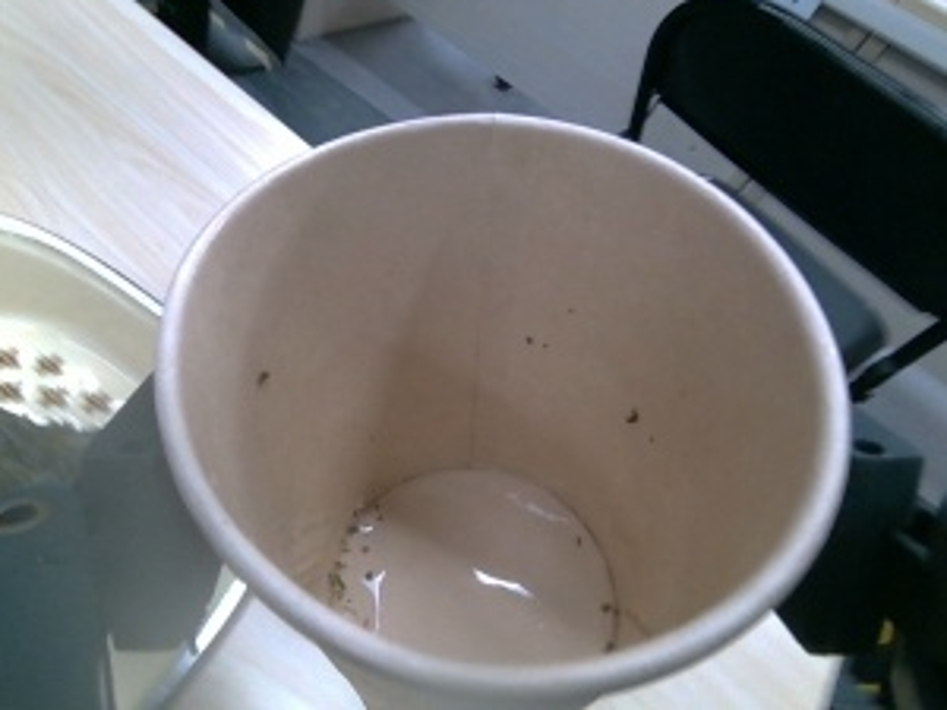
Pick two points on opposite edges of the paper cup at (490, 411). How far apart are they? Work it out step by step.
Real size ≈ 6.7 cm
Edge pixels: (159, 411), (847, 411)
Size in pixels = 847 - 159 = 688 px
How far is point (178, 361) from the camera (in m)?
0.07
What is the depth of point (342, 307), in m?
0.11
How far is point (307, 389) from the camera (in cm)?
11.3
